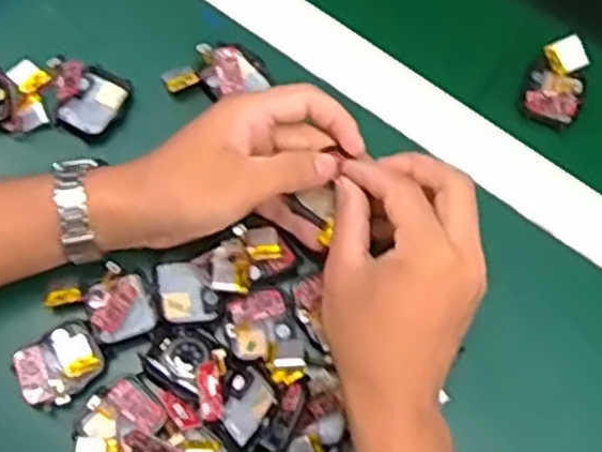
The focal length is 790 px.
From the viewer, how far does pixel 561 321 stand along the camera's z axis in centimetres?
47.7

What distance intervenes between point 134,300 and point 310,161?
127 mm

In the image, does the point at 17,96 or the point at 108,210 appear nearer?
the point at 108,210

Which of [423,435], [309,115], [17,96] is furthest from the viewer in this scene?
[17,96]

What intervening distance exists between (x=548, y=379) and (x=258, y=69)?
258 mm

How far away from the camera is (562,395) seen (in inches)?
18.43

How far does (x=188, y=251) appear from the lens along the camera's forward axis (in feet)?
1.483

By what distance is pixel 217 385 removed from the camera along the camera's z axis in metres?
0.424

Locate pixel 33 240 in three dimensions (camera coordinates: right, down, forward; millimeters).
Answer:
(-142, 8, 416)

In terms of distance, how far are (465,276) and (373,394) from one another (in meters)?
0.071

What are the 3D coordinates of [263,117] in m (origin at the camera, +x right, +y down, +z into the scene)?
(-0.020, -0.058, 0.421)

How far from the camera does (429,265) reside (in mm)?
373

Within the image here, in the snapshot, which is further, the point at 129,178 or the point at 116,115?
the point at 116,115

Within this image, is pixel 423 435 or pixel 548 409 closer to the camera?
pixel 423 435

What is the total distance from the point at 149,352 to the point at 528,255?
0.235 meters

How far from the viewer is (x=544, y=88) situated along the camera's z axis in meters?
0.511

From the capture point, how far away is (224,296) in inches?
17.41

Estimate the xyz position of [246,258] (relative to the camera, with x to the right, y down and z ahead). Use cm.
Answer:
(-3.1, 1.8, 44.6)

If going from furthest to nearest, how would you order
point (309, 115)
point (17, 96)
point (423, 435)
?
1. point (17, 96)
2. point (309, 115)
3. point (423, 435)

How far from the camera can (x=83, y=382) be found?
425 mm

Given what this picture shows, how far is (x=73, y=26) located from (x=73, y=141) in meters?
0.079

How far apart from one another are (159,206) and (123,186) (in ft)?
0.071

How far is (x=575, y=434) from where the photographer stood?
46.0cm
